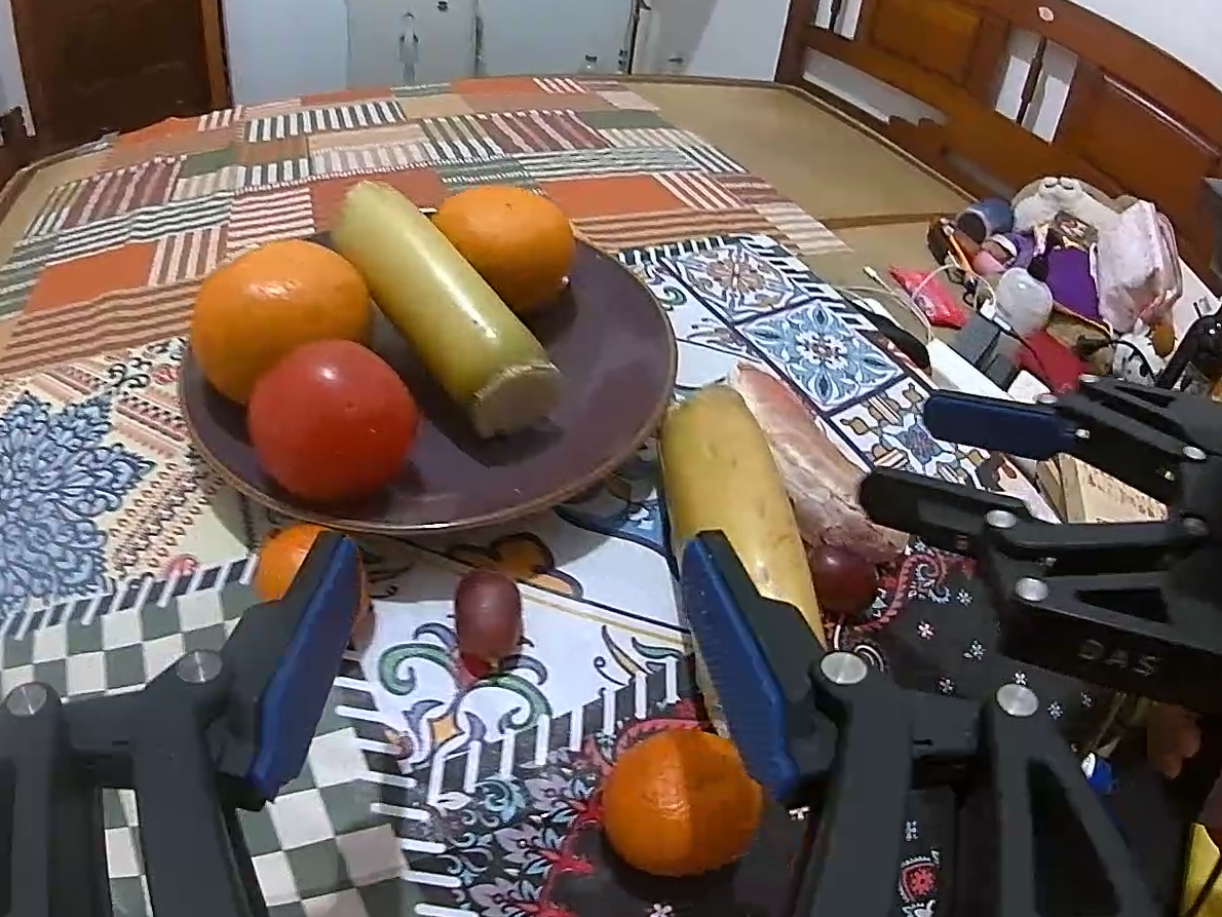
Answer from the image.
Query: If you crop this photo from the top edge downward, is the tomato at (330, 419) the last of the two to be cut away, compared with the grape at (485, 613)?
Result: No
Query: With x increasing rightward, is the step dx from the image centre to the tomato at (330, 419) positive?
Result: No
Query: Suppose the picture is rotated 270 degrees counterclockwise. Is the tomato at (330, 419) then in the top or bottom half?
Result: Top
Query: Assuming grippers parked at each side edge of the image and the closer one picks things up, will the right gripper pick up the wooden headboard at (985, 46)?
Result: Yes
